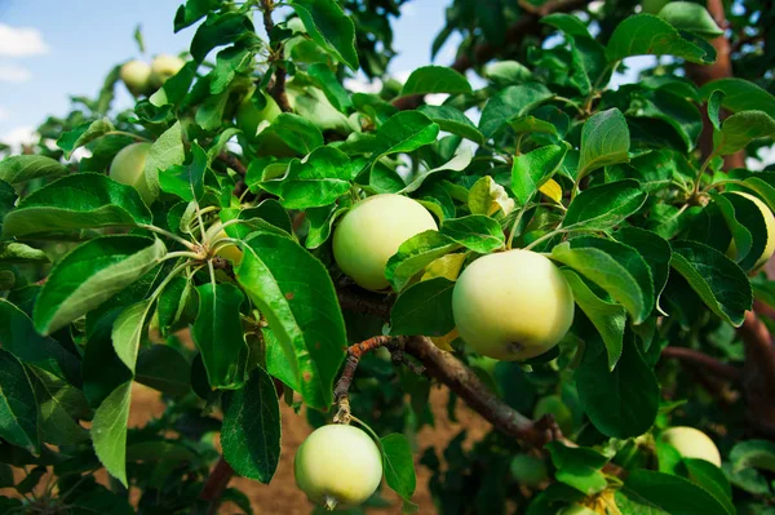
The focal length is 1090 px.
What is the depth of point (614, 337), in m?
0.66
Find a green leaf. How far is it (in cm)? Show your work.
Pixel: (297, 310)
Endpoints: (264, 234), (331, 402)
Span in pixels = √((331 - 264)² + (402 - 234)²) = 181 px
Real span ≈ 10.1 cm
Distance from the camera = focal length × real span / span in pixels = 1090 × 10.1 / 181 = 60.8 cm
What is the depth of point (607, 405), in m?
0.75
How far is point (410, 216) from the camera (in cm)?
70.3
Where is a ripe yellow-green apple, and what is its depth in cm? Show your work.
Pixel: (512, 305)
Endpoints: (452, 306), (572, 305)
Span in pixels = √((572 - 452)² + (306 - 305)²) = 120 px
Real span ≈ 6.9 cm
Distance from the camera = focal length × real span / span in pixels = 1090 × 6.9 / 120 = 62.7 cm
